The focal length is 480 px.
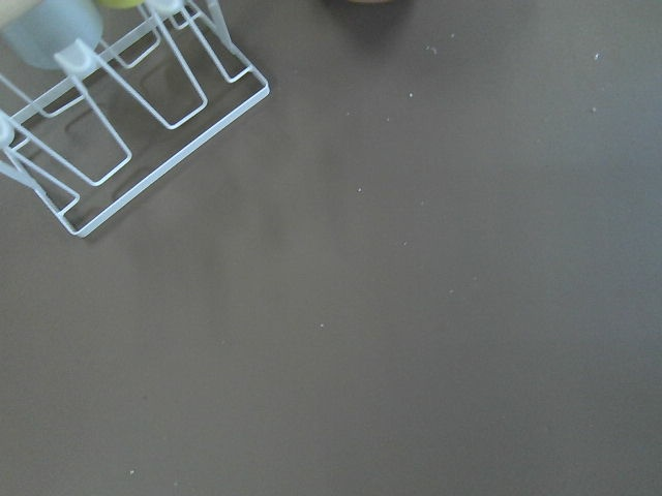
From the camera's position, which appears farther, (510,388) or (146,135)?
(146,135)

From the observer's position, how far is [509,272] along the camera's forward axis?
17.37 inches

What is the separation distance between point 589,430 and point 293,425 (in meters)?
0.258

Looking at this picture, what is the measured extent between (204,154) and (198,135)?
1.9 cm

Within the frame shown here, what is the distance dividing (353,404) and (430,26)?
37.4 centimetres

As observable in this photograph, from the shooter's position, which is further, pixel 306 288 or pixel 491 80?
pixel 491 80

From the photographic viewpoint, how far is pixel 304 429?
41.2 centimetres

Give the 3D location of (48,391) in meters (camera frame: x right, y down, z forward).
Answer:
(-0.243, 0.120, 0.411)

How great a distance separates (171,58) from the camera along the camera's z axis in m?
0.466

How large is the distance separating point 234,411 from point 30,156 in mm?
301

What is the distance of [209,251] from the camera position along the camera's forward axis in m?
0.436

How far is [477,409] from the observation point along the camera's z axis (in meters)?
0.419

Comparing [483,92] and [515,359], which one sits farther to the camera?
[483,92]

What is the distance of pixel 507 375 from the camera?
0.425m

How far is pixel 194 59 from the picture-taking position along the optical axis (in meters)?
0.467

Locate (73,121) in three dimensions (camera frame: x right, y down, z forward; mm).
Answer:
(-243, -122, 452)

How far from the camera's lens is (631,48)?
485 mm

